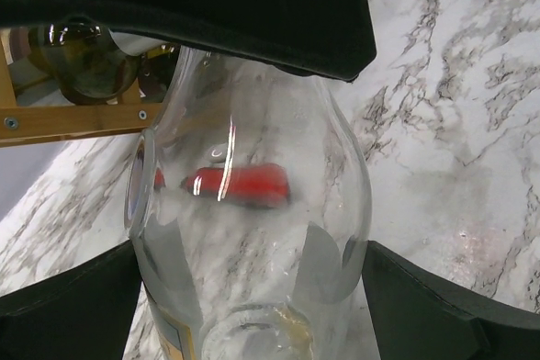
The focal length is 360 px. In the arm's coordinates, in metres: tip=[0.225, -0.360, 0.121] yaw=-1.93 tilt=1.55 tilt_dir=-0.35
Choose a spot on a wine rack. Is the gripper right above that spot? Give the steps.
Wine rack: pixel (6, 123)
Spot straight below the gripper: (336, 329)
Offset right in the picture ≈ -0.148 m
Offset up in the picture ≈ 0.101 m
Picture right, in the arm's axes = (cos(yaw), sin(yaw)) = (cos(-1.93), sin(-1.93)) = (-0.352, -0.936)
Picture up, in the arm's axes = (-sin(yaw), cos(yaw)) = (0.936, -0.352)
Move = offset right · picture right + offset up · picture up = -0.148 · (-0.352, -0.936) + 0.101 · (0.936, -0.352) = (0.147, 0.103) m
Goal = tip + move = (0.225, -0.360) + (0.147, 0.103) = (0.372, -0.257) m
Length of the move = √(0.147² + 0.103²) = 0.179 m
Lined up (within 0.02 m)? 0.179 ≥ 0.02, so no
